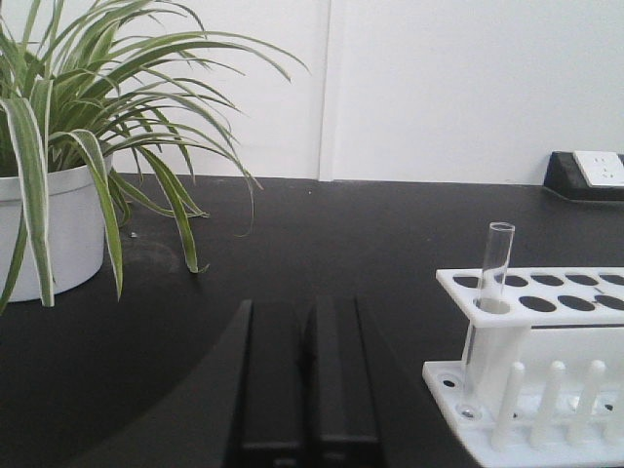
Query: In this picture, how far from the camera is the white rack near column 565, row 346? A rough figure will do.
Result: 334 mm
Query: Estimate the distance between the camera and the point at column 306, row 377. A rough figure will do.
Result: 88 mm
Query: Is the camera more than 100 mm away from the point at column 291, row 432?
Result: no
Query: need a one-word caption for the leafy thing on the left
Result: Houseplant
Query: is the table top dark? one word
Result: Yes
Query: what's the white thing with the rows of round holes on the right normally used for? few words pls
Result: holding test tubes
